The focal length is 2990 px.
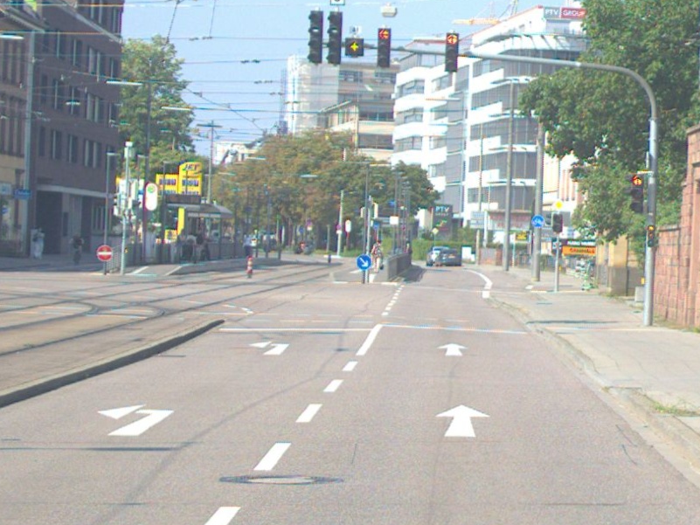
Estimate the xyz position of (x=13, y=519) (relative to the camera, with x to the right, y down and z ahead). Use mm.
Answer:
(-1853, 1408, 16617)

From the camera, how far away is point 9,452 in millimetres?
22367

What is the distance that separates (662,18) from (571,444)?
4732cm

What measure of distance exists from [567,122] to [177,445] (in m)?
51.7

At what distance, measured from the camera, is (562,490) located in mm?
19023

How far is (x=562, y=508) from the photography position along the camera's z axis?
17.5 meters

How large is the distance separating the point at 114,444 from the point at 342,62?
38.2m

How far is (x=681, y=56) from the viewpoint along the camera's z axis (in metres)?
71.4

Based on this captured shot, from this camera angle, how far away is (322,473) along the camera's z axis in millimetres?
20384

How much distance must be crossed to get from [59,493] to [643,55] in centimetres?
5258

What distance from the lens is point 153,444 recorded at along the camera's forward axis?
2351 cm

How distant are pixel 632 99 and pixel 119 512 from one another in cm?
5533

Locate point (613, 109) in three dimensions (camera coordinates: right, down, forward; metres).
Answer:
(6.38, -3.69, 72.42)

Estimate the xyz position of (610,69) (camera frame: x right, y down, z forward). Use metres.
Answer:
(5.34, -3.93, 61.32)

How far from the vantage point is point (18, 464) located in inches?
834

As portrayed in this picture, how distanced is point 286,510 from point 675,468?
4.29 meters

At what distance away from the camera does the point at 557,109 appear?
74872mm

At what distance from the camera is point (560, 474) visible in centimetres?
2026
